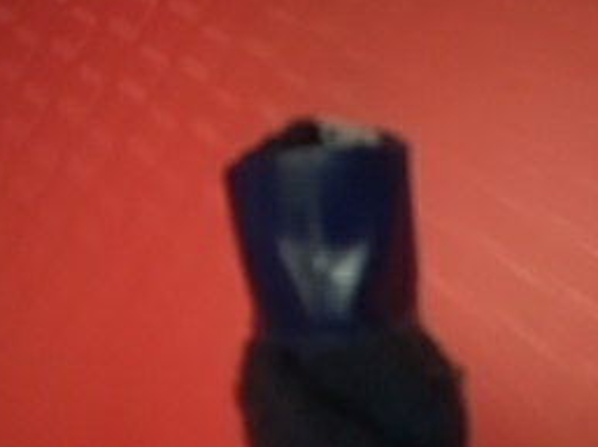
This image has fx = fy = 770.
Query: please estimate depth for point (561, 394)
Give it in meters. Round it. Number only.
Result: 0.10
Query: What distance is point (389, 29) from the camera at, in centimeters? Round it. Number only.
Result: 12
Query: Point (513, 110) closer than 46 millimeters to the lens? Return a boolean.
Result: False
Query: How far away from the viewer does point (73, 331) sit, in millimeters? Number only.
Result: 119
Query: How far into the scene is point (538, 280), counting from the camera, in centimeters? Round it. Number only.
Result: 11
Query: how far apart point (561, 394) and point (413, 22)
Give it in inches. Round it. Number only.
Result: 2
